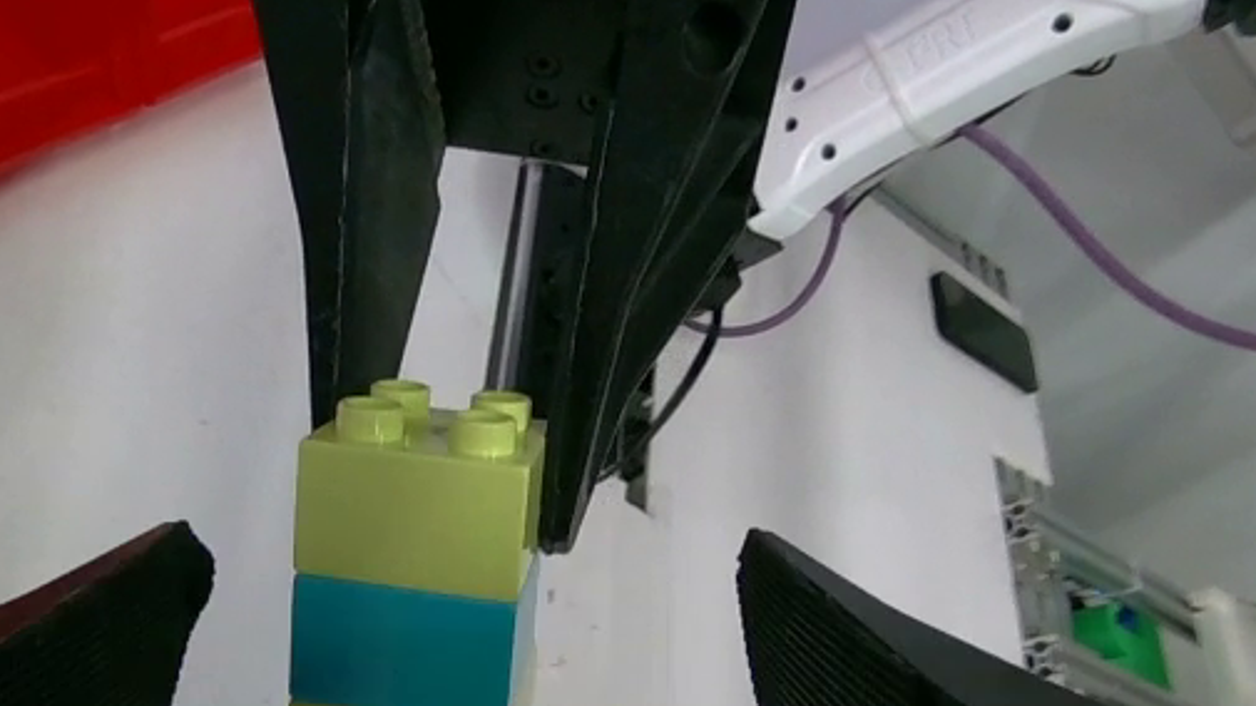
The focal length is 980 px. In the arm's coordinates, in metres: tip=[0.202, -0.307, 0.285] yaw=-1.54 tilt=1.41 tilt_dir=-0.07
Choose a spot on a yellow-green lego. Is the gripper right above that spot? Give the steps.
Yellow-green lego: pixel (416, 493)
Going straight down, the gripper lands at: (465, 546)
Offset right in the picture ~ -0.018 m
Offset up in the picture ~ -0.002 m
Picture right, in the arm's axes = (cos(yaw), sin(yaw)) = (cos(-1.54), sin(-1.54)) = (0.031, -1.000)
Picture up, in the arm's axes = (-sin(yaw), cos(yaw)) = (1.000, 0.031)
Move = offset right * picture right + offset up * picture up = -0.018 * (0.031, -1.000) + (-0.002) * (1.000, 0.031) = (-0.003, 0.018) m
New position = tip + move = (0.202, -0.307) + (-0.003, 0.018) = (0.199, -0.289) m
Distance to move = sqrt((-0.003)**2 + 0.018**2) = 0.018 m
Lined up (within 0.02 m)? 0.018 < 0.02, so yes
